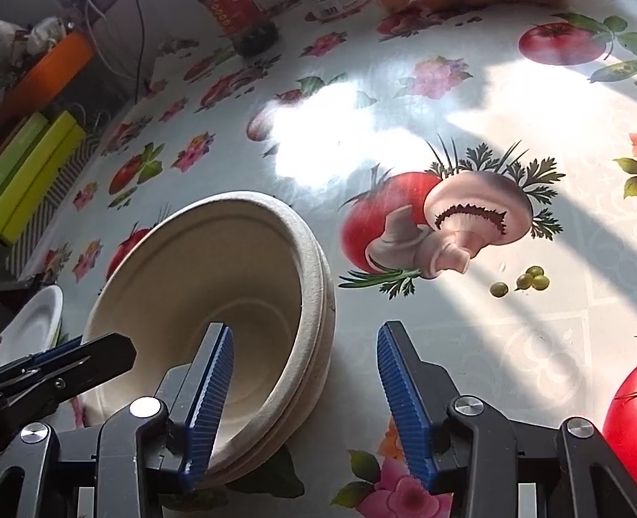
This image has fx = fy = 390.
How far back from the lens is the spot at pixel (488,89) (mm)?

About 220 mm from the camera.

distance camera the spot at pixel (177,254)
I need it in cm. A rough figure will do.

It's about 19 cm away.

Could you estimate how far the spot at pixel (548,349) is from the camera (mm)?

129 mm or so.

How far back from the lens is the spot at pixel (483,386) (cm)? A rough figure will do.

The camera is 14 cm from the spot at pixel (483,386).

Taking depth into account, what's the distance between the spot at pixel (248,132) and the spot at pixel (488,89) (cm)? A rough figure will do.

Just about 21 cm.

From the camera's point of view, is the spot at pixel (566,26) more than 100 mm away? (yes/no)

Yes

